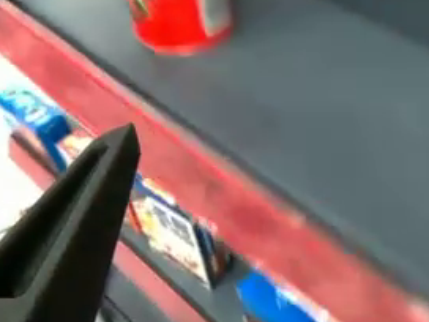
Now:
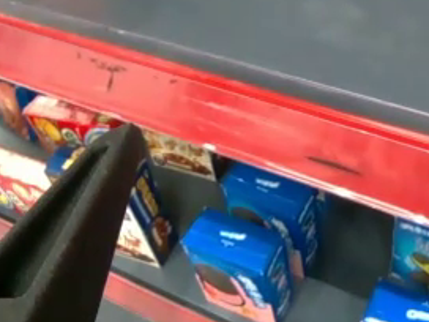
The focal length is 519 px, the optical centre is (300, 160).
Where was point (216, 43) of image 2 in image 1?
[319, 188]
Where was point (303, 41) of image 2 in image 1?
[407, 211]
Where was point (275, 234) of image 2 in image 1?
hidden
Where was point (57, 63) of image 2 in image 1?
[161, 153]
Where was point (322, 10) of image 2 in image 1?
out of view
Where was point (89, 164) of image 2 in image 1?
on the gripper
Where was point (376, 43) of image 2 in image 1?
out of view
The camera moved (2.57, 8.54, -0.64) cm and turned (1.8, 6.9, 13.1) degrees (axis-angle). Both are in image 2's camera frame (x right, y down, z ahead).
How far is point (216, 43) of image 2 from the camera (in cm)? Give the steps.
Match in image 1: (319, 188)
Lens distortion: small
Corrected for the turn = (319, 188) rotated by (-1.8, -6.9, -13.1) degrees = (265, 206)
Disparity in y = 206 - 43 = 163 px
Pixels from centre = 206 - 160 = 46 px
Depth = (focal length * move down - pixels from centre * move ahead) / disparity = (519 * 8.54 - 46 * (-0.64)) / 163 = (4432.26 - (-29.44)) / 163 = 4461.7 / 163 = 27.4 cm
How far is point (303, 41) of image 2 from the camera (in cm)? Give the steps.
Match in image 1: (407, 211)
Lens distortion: small
Corrected for the turn = (407, 211) rotated by (-1.8, -6.9, -13.1) degrees = (354, 208)
Disparity in y = 208 - 41 = 167 px
Pixels from centre = 208 - 160 = 48 px
Depth = (focal length * move down - pixels from centre * move ahead) / disparity = (519 * 8.54 - 48 * (-0.64)) / 167 = (4432.26 - (-30.72)) / 167 = 4462.98 / 167 = 26.7 cm
